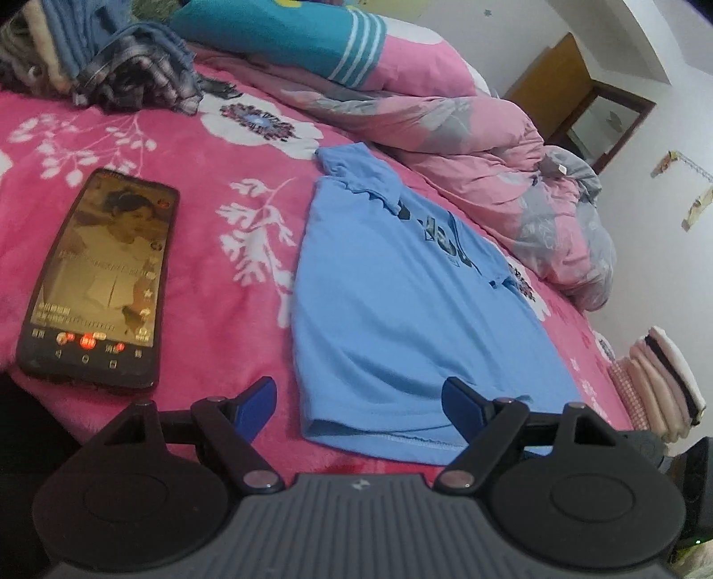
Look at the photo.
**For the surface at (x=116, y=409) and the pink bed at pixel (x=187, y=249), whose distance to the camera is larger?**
The pink bed at pixel (x=187, y=249)

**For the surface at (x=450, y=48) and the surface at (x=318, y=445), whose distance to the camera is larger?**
The surface at (x=450, y=48)

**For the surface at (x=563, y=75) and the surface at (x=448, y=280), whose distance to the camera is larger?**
The surface at (x=563, y=75)

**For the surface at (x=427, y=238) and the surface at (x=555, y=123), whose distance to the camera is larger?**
The surface at (x=555, y=123)

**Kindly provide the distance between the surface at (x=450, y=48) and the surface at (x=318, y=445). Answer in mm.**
924 mm

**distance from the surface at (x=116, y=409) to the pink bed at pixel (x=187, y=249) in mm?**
115 mm

